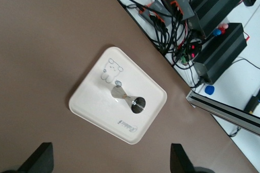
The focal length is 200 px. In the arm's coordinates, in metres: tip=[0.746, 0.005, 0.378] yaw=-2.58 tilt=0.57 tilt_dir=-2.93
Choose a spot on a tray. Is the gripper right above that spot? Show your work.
Tray: pixel (91, 101)
Where the gripper would land: (38, 70)
Gap right in the picture ≈ 0.131 m
Gap up in the picture ≈ -0.107 m
Picture right, in the arm's axes = (cos(yaw), sin(yaw)) = (cos(-2.58), sin(-2.58)) = (-0.846, -0.533)
Picture up, in the arm's axes = (-sin(yaw), cos(yaw)) = (0.533, -0.846)
Move = gap right × picture right + gap up × picture up = 0.131 × (-0.846, -0.533) + (-0.107) × (0.533, -0.846) = (-0.168, 0.021) m
New position = tip + move = (0.746, 0.005) + (-0.168, 0.021) = (0.578, 0.026) m
Distance to move = √((-0.168)² + 0.021²) = 0.169 m
Lined up (within 0.02 m)? 0.169 ≥ 0.02, so no
